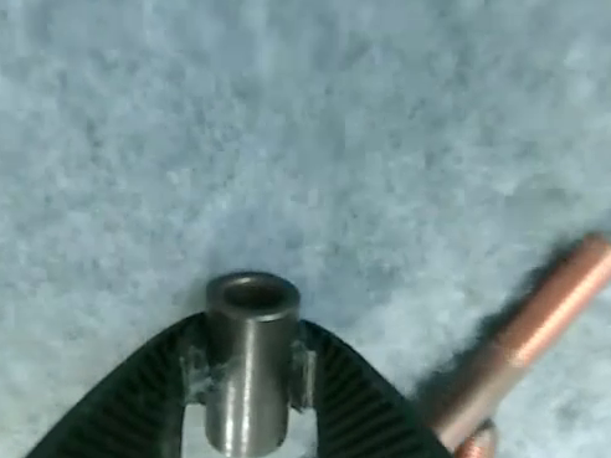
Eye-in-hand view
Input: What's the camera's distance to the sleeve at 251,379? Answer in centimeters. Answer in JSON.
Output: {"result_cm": 10.6}
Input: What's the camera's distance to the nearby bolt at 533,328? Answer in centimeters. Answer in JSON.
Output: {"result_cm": 11.1}
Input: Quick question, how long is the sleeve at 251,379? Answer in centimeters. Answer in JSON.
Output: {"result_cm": 3.8}
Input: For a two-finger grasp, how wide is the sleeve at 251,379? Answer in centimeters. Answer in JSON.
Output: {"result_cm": 1.7}
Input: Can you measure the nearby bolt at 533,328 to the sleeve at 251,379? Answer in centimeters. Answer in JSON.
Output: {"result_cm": 5.7}
